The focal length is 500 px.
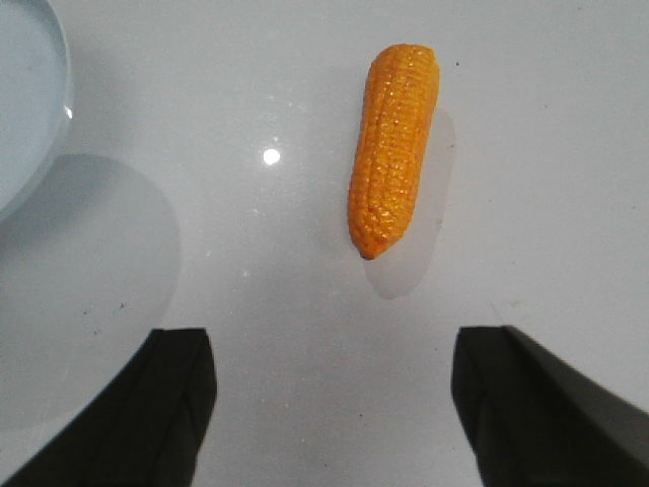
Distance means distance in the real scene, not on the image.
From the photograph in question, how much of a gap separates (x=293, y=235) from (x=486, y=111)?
0.491ft

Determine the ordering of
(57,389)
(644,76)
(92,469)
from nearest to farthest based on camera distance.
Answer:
(92,469), (57,389), (644,76)

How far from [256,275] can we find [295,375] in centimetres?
6.4

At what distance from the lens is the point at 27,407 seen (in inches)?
11.35

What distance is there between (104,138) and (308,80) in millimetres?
149

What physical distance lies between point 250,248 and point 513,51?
0.222 metres

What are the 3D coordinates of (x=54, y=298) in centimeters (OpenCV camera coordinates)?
(-16.5, 4.1, 31.2)

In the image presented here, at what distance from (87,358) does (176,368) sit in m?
0.235

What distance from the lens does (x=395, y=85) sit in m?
0.289

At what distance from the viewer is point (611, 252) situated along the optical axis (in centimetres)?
28.3

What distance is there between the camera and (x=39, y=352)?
0.300 meters

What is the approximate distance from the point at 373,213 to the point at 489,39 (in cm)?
17.0

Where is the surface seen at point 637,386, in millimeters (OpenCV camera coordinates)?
(161, 78, 256)

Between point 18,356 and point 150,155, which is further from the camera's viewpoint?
point 150,155

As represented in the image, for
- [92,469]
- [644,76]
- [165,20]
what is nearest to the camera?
[92,469]

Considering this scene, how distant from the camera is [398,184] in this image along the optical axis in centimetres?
27.4

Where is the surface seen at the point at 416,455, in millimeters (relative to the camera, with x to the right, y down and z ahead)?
(48, 113, 256)

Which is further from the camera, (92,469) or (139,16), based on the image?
(139,16)

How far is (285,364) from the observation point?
0.280 metres

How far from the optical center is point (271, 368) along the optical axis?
281mm

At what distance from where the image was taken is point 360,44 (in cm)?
36.1

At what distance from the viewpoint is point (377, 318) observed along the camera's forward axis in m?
0.284

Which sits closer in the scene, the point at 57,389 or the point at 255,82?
the point at 57,389
